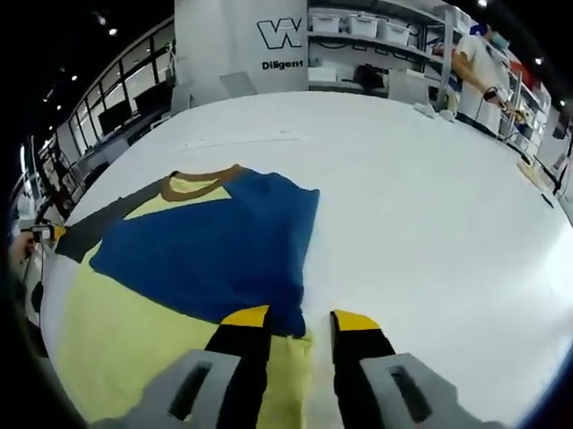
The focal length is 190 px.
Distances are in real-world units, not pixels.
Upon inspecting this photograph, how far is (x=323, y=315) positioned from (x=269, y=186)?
0.469ft

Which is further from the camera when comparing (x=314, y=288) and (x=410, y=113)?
(x=410, y=113)

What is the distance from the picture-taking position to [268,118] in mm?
418

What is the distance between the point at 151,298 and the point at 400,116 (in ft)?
2.282

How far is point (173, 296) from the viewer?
0.416ft

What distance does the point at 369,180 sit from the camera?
22.0cm

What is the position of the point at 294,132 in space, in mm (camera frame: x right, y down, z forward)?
(-6, -177, 336)

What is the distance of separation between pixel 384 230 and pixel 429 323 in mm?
97

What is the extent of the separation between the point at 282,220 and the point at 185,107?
205.2 cm

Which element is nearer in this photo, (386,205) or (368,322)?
(368,322)

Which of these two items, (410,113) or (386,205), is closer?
(386,205)

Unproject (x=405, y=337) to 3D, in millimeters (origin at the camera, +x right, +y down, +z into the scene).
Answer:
(77, 81, 101)

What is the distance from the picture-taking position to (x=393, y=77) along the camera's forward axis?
4.044ft

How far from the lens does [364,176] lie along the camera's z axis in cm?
22.7

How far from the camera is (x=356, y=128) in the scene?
35.0cm

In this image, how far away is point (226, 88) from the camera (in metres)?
1.294

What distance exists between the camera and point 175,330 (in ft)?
0.358
